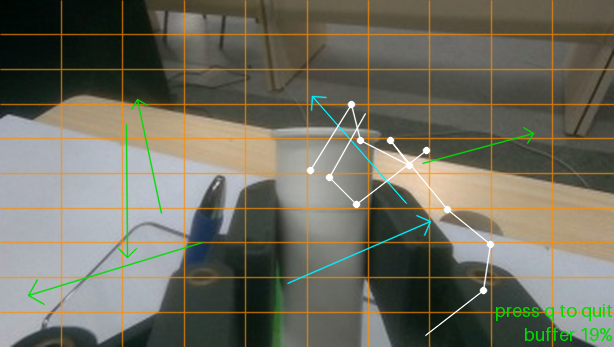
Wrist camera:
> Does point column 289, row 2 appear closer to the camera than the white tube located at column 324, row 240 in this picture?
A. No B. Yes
A
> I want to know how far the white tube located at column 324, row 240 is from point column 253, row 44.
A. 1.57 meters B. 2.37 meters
B
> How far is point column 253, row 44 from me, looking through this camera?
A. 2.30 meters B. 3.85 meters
A
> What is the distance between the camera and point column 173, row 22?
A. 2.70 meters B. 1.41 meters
A
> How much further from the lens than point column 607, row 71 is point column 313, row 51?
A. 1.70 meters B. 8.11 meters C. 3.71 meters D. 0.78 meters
D
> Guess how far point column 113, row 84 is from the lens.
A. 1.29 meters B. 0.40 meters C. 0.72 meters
A
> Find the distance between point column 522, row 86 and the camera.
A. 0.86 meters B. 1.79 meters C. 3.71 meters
B
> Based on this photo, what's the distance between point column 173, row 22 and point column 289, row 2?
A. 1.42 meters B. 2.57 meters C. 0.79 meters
A
